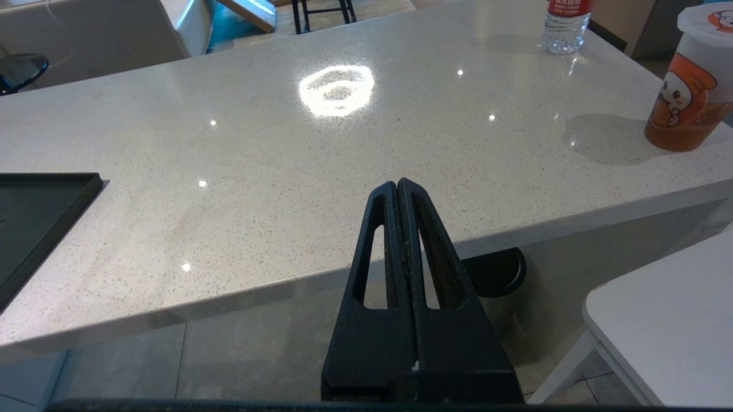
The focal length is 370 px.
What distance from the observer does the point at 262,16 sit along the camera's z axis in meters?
2.263

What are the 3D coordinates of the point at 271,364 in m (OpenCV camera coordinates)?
(-0.281, 0.468, 1.088)

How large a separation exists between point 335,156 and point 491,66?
11.67 inches

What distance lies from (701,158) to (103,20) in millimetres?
2284

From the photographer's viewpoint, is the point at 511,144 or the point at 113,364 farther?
the point at 113,364

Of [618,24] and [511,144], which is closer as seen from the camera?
[511,144]

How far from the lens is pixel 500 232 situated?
1.178 feet

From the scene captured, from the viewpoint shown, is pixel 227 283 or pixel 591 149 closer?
pixel 227 283

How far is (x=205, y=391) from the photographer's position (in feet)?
3.483

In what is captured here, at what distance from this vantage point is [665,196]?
37.0 centimetres

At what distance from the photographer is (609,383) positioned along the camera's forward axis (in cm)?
93.2

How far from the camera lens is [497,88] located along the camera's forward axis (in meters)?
0.518

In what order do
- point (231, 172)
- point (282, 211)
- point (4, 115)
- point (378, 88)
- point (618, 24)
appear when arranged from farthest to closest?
point (618, 24) → point (4, 115) → point (378, 88) → point (231, 172) → point (282, 211)

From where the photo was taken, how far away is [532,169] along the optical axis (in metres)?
0.407

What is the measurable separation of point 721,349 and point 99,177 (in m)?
0.744

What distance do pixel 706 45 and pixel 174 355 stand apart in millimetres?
1372

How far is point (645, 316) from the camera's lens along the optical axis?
0.379 m

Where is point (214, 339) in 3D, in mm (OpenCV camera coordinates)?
(-483, 418, 1158)

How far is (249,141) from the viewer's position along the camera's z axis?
0.512 meters

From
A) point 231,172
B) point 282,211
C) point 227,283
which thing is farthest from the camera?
point 231,172

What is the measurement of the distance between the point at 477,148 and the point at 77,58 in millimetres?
2209

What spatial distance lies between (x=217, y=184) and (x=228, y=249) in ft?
0.358

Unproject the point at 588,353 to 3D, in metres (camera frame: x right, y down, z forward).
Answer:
(0.265, 0.171, 0.422)
